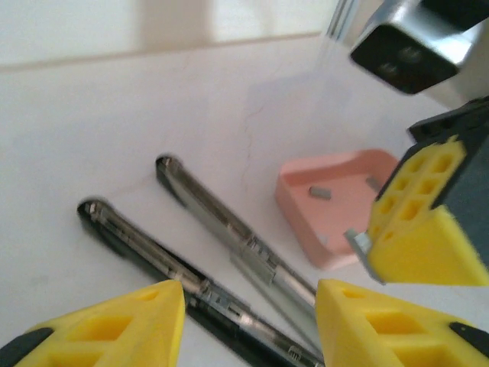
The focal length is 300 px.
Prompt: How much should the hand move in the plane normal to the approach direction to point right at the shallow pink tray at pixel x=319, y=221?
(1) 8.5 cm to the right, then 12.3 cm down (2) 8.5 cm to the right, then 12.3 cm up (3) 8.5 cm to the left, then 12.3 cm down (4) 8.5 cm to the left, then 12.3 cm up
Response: 1

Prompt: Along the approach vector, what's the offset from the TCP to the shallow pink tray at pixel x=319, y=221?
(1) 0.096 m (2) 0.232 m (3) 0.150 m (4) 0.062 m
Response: 2

